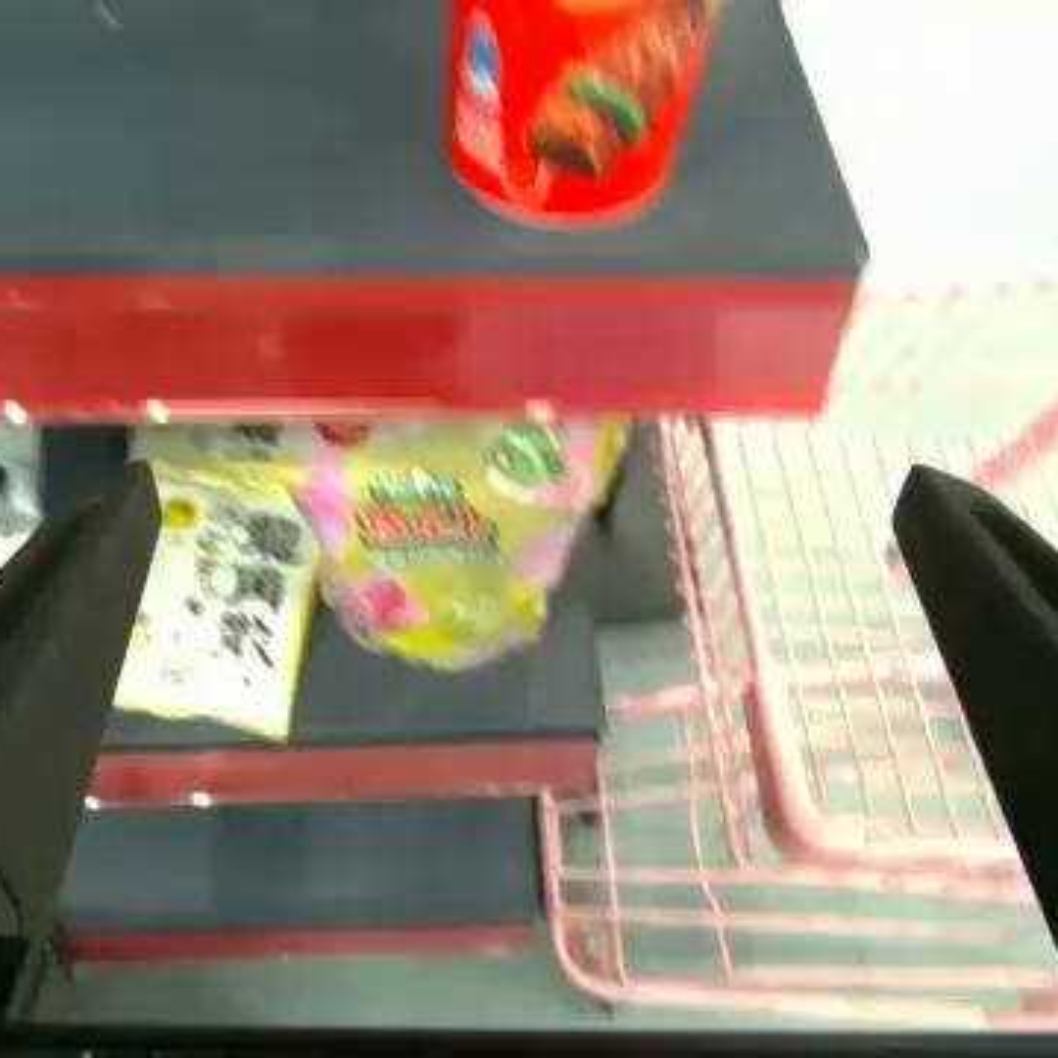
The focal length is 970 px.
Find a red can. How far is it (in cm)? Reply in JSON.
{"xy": [574, 69], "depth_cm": 22.2}
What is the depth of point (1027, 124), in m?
1.99
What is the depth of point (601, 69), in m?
0.22
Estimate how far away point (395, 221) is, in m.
0.26
